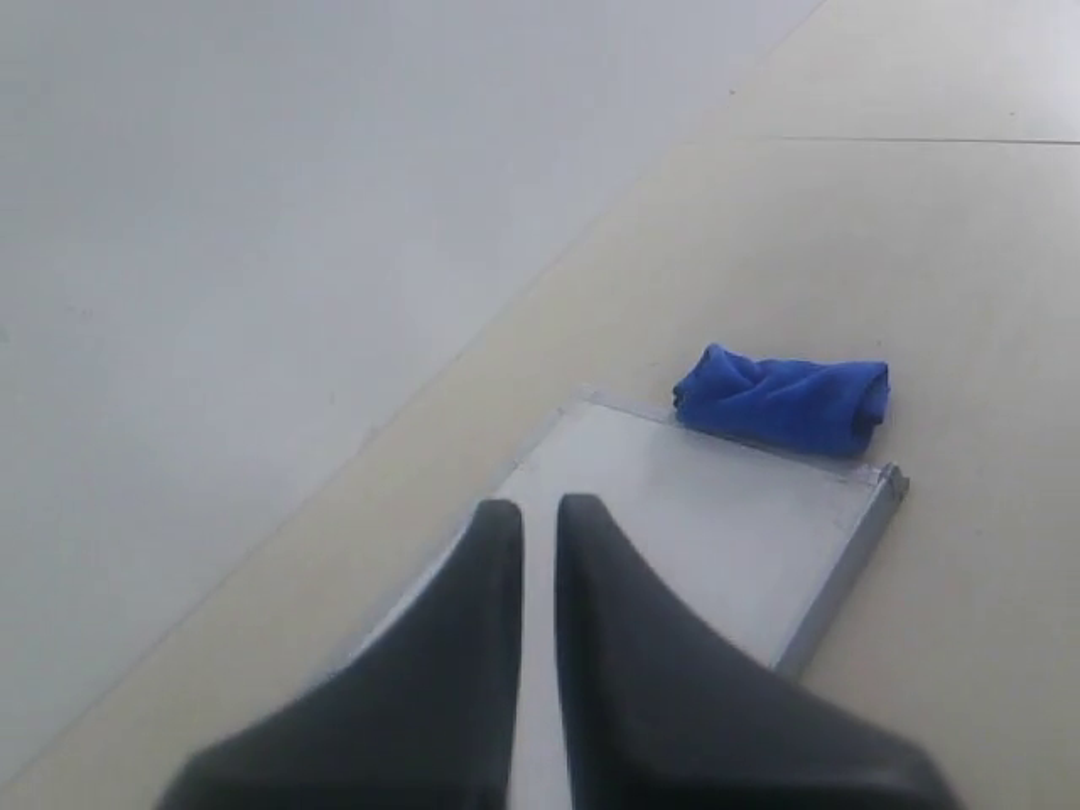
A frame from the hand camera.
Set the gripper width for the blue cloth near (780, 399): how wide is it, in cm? Something like 6.9 centimeters.
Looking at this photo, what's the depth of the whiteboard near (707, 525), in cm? Approximately 59.4 centimeters.
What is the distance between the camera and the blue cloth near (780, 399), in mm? Its depth is about 617 millimeters.
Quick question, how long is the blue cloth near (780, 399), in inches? Probably 6.2 inches.
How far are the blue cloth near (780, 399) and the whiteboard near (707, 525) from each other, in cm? ~10.9 centimeters
